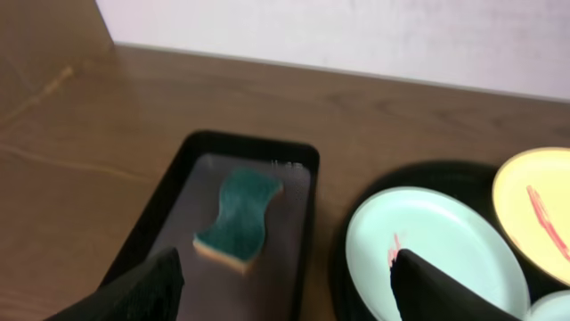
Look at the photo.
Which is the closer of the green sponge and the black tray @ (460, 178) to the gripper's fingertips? green sponge
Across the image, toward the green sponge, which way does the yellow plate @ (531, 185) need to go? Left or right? left
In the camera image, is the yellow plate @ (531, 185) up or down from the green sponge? up
